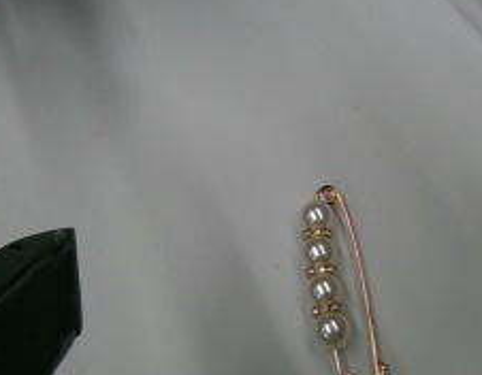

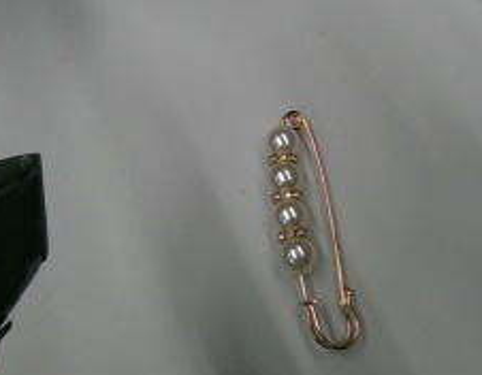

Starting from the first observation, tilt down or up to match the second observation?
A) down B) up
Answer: A)
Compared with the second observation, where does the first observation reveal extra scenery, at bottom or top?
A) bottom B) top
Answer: B)
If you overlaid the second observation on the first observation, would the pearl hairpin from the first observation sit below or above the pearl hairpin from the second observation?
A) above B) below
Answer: B)
